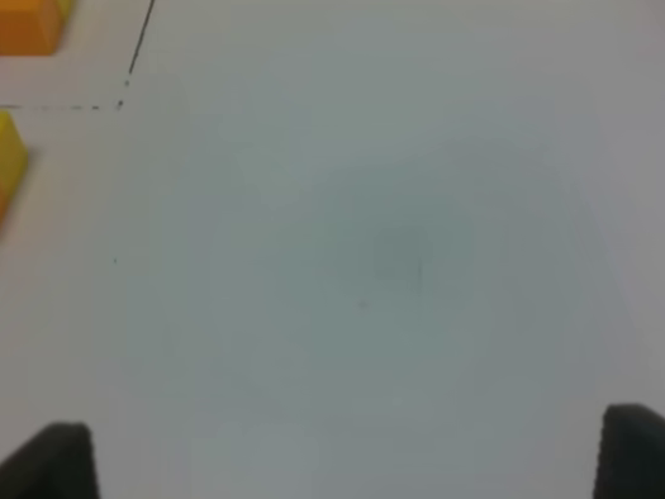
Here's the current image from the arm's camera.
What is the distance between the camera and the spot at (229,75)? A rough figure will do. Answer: The distance between the lens and the spot at (229,75) is 56 centimetres.
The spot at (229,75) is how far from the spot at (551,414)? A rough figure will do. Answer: Between the spot at (551,414) and the spot at (229,75), the distance is 33 centimetres.
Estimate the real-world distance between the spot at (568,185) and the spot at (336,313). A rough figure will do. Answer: The distance of the spot at (568,185) from the spot at (336,313) is about 17 centimetres.
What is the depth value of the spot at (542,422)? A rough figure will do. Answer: The distance between the lens and the spot at (542,422) is 38 centimetres.
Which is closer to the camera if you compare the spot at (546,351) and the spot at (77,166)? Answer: Out of the spot at (546,351) and the spot at (77,166), closest to the camera is the spot at (546,351).
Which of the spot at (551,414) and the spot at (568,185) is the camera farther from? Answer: Of the spot at (551,414) and the spot at (568,185), the one sitting further away is the spot at (568,185).
